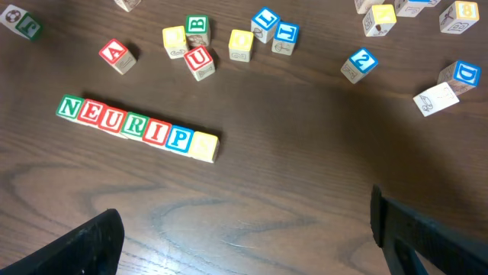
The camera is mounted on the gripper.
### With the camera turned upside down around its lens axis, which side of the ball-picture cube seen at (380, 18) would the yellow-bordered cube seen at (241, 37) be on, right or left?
right

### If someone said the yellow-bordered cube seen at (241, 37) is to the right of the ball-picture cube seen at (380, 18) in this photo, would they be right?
no

